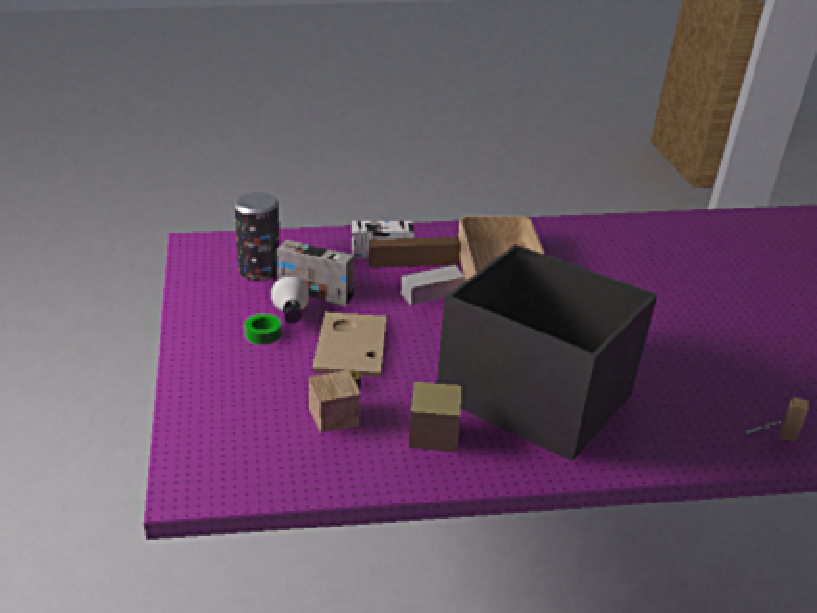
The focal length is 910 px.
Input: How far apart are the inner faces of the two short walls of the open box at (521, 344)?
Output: 7.3 in
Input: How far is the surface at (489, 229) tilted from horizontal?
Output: 90°
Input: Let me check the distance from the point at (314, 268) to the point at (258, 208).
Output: 4.7 in
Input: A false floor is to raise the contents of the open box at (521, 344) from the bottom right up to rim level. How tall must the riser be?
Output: 5.8 in
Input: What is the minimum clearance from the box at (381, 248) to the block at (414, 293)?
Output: 2.0 in
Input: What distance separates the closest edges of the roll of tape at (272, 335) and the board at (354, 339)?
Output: 2.2 in
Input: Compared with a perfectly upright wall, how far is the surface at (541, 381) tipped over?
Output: 0°
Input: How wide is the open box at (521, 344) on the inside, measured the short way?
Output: 6.1 in
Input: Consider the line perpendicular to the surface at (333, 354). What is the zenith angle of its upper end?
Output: 0°
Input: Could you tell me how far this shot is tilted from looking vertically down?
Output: 58°
